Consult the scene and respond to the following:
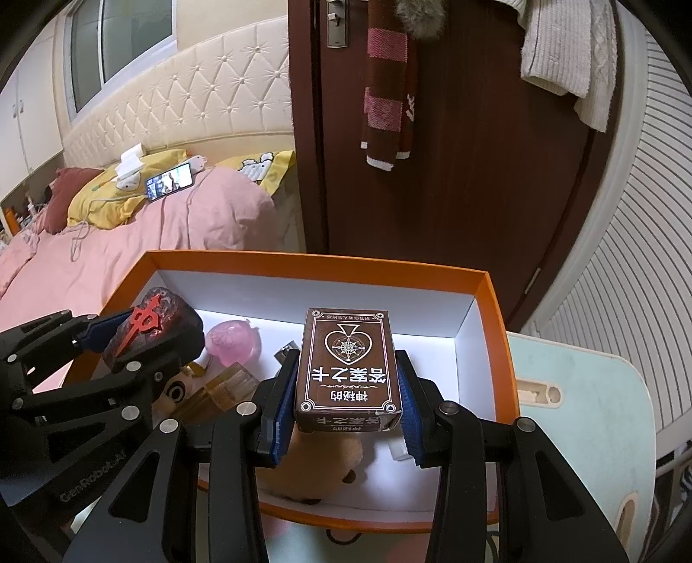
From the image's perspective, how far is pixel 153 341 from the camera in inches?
3.89

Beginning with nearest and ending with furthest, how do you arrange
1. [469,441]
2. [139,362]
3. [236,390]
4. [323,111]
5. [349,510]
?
[469,441] < [139,362] < [349,510] < [236,390] < [323,111]

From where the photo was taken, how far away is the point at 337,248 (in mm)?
844

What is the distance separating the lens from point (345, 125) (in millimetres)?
556

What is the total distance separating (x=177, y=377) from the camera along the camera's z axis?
0.442 feet

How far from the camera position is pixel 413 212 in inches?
26.36

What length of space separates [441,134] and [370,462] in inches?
24.13

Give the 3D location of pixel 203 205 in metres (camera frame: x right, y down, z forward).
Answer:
(-0.313, -0.185, 0.508)

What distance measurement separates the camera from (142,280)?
6.35 inches

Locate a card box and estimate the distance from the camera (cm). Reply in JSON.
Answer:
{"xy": [347, 368], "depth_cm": 10.4}

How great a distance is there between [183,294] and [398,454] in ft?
0.655

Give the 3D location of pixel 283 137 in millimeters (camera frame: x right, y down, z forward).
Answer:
(-162, -403, 610)

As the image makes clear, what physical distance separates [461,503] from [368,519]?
0.326 feet

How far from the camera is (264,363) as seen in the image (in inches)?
6.83

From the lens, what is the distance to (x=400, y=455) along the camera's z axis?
0.409 feet

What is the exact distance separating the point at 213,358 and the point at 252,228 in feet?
1.413

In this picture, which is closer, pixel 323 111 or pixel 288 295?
pixel 288 295

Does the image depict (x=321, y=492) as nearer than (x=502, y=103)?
Yes

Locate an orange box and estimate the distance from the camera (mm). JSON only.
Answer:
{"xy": [497, 312], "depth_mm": 116}
